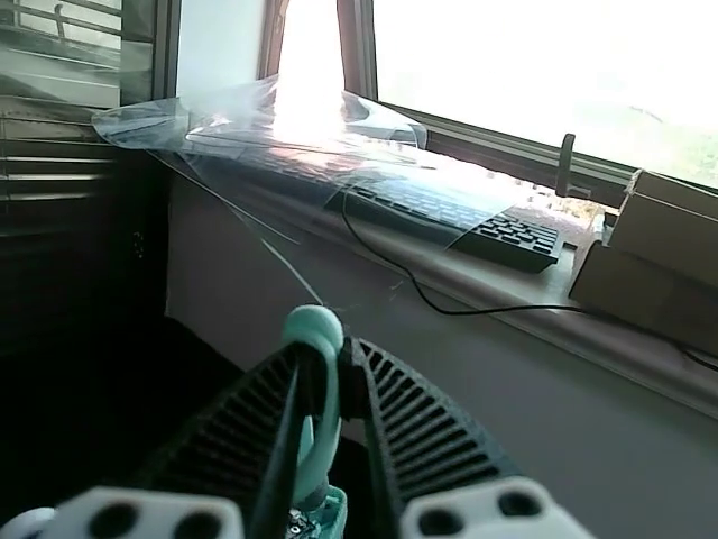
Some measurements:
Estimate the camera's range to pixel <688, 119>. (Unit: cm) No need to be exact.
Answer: Close to 70 centimetres.
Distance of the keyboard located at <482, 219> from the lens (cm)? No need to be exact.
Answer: About 50 centimetres.
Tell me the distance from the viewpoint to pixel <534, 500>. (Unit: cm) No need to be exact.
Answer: 8 centimetres or so.
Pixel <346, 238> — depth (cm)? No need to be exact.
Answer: Around 50 centimetres.
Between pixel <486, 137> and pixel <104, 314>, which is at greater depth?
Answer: Pixel <486, 137>.
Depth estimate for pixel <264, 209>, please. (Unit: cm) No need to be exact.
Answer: About 51 centimetres.
